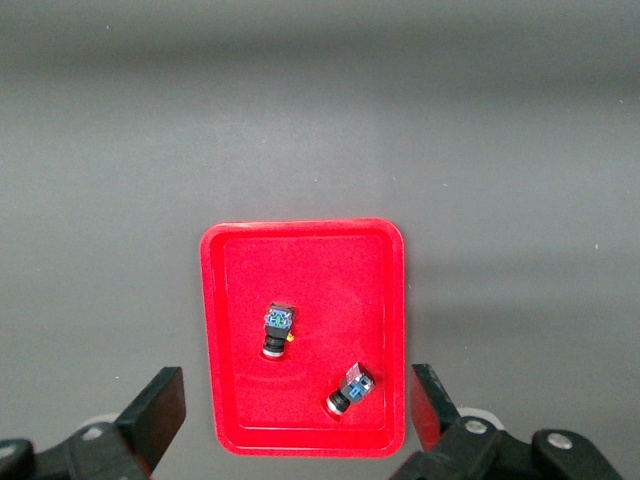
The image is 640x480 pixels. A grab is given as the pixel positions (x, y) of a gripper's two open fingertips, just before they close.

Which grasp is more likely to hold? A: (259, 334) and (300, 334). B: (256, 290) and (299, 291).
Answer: A

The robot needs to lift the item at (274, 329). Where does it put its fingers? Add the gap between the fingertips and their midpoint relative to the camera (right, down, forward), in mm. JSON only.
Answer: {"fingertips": [[258, 329], [301, 337]], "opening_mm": 61, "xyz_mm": [-60, 124, 540]}

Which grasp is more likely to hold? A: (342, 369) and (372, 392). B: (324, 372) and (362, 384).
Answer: A

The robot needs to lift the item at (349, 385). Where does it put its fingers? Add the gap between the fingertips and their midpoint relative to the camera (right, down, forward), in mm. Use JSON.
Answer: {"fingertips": [[333, 365], [378, 397]], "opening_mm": 78, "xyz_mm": [46, 191, 539]}

